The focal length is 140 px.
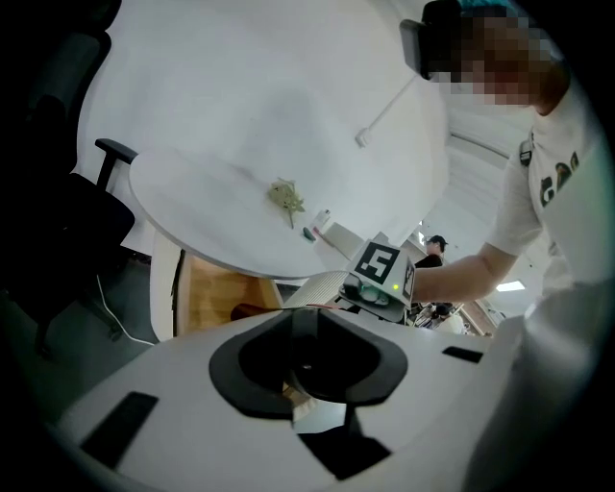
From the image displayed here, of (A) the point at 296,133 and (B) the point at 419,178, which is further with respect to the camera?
(B) the point at 419,178

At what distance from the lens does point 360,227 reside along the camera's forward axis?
1214 millimetres

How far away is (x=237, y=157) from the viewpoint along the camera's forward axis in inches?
20.48

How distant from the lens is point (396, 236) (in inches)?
68.05

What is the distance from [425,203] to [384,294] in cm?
218.0

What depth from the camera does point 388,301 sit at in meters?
0.176

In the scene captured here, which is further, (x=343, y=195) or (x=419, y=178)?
(x=419, y=178)

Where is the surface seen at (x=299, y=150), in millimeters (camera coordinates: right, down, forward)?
(-35, -446, 620)

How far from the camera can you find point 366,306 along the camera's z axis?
0.191 meters

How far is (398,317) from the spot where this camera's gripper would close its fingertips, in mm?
132

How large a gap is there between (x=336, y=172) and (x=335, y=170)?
1.5 centimetres

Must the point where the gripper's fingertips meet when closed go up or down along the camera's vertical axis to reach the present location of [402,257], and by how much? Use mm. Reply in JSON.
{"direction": "up", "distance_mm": 36}

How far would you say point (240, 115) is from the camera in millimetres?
428

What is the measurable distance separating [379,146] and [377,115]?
0.200 m

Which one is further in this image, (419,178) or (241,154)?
(419,178)

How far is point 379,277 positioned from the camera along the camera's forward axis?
0.175 metres

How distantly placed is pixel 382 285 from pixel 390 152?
1.122 metres

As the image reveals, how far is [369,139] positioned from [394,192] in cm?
61.3

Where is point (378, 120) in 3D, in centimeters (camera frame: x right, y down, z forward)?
(43.6, -75.6, 67.3)

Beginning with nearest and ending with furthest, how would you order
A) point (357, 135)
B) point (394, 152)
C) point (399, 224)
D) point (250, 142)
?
point (250, 142), point (357, 135), point (394, 152), point (399, 224)

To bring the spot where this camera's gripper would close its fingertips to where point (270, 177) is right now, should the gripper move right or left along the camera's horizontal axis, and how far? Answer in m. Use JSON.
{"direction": "left", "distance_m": 0.179}

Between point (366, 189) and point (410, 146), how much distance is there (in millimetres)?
590

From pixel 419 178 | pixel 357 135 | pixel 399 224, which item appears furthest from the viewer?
pixel 399 224

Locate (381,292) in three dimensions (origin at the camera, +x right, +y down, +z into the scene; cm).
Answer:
(10.2, 6.7, 18.2)

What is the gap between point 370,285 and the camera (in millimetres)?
187

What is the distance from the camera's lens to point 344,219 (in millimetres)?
1053

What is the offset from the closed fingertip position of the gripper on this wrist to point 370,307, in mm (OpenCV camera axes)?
(83, 38, 77)
